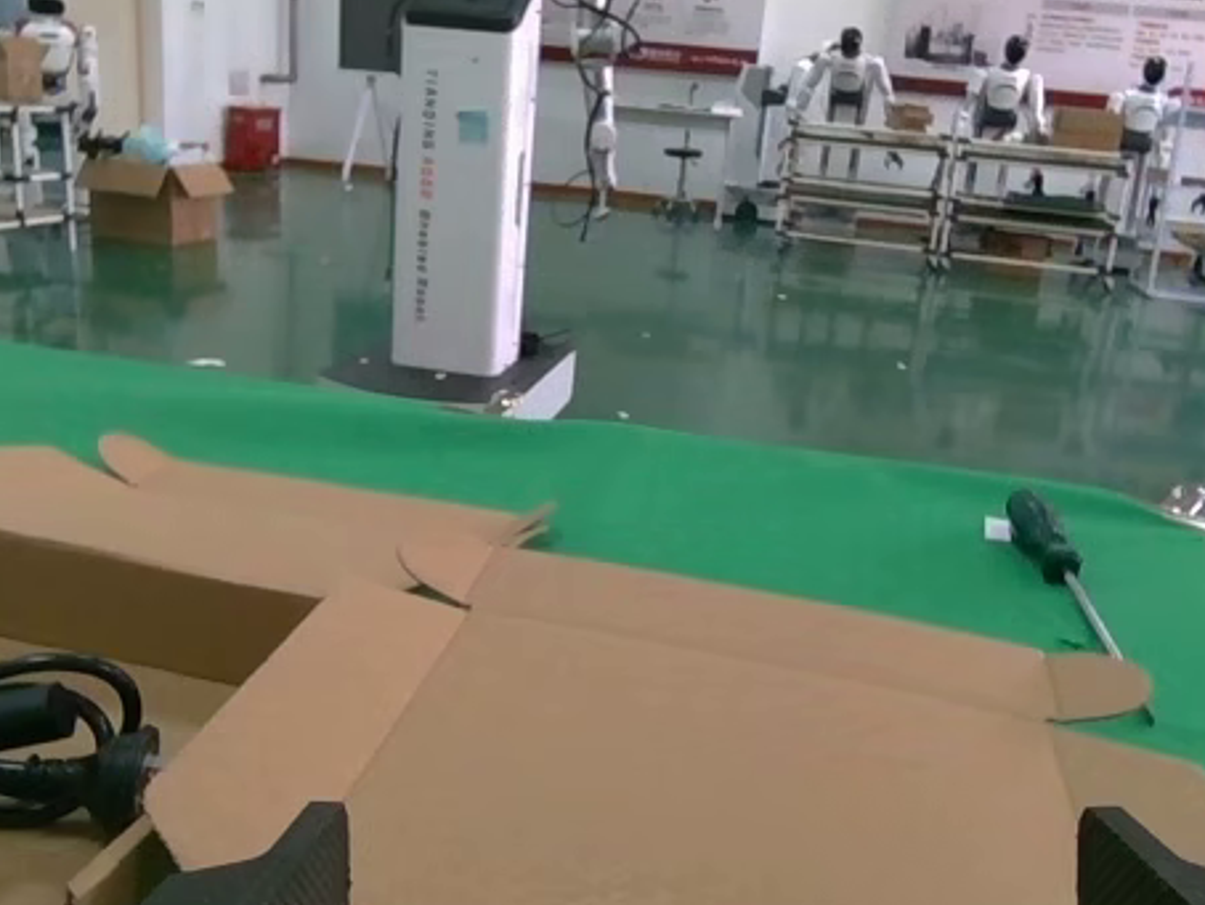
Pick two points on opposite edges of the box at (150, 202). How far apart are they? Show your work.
True span ≈ 60.6 cm
Opposite edges: (93, 201), (220, 205)
Span in pixels = √((220 - 93)² + (205 - 201)²) = 127 px
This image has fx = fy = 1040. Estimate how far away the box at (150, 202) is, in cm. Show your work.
Depth = focal length · true span / span in pixels = 1040 · 60.6 / 127 = 496.3 cm
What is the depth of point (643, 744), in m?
0.40
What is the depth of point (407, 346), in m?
2.58
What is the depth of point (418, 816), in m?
0.34
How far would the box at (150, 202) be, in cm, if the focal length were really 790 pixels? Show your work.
Depth = focal length · true span / span in pixels = 790 · 60.6 / 127 = 377.0 cm
